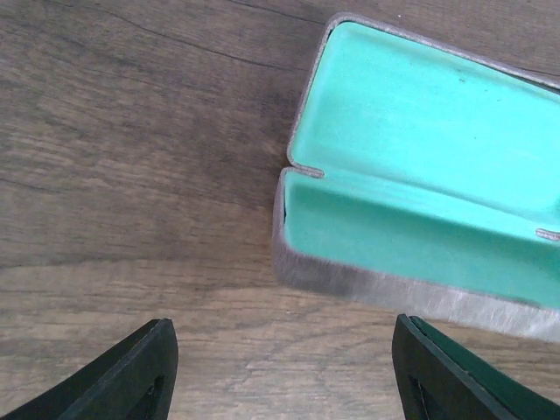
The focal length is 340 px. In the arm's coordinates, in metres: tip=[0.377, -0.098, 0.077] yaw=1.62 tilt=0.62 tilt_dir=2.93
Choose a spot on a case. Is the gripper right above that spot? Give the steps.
Case: pixel (416, 205)
Where the gripper would land: (259, 310)
Gap right in the picture ~ 0.079 m
Gap up in the picture ~ 0.050 m
Picture right, in the arm's axes = (cos(yaw), sin(yaw)) = (cos(1.62), sin(1.62)) = (-0.049, 0.999)
Picture up, in the arm's axes = (-sin(yaw), cos(yaw)) = (-0.999, -0.049)
Move = gap right * picture right + gap up * picture up = 0.079 * (-0.049, 0.999) + 0.050 * (-0.999, -0.049) = (-0.054, 0.076) m
Goal = tip + move = (0.377, -0.098) + (-0.054, 0.076) = (0.323, -0.022) m
Distance to move = sqrt((-0.054)**2 + 0.076**2) = 0.093 m
Lined up (within 0.02 m)? 0.093 >= 0.02, so no
